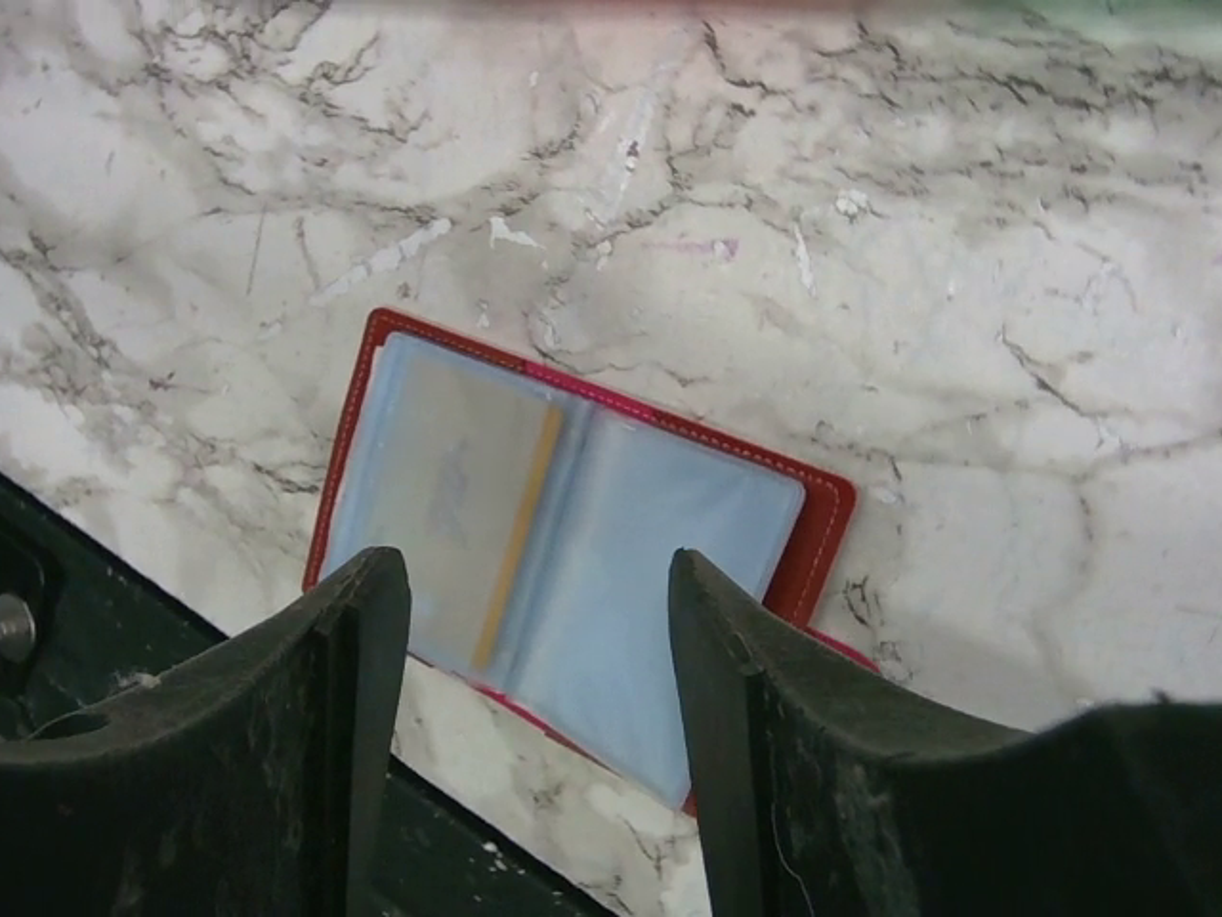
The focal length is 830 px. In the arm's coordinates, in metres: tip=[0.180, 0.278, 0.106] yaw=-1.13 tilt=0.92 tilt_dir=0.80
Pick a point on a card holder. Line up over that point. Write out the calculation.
Card holder: at (539, 486)
Where the gripper would land: (676, 523)
Offset right in the image ≈ -0.042 m
Offset up in the image ≈ 0.010 m
Image right, in the arm's axes = (cos(yaw), sin(yaw)) = (cos(-1.13), sin(-1.13)) = (0.427, -0.904)
Image up, in the arm's axes = (-sin(yaw), cos(yaw)) = (0.904, 0.427)
Move = offset right × image right + offset up × image up = -0.042 × (0.427, -0.904) + 0.010 × (0.904, 0.427) = (-0.009, 0.042) m
Goal = tip + move = (0.180, 0.278) + (-0.009, 0.042) = (0.171, 0.320) m
Distance to move = √((-0.009)² + 0.042²) = 0.043 m
Lined up before the move (within 0.02 m)? 0.043 ≥ 0.02, so no
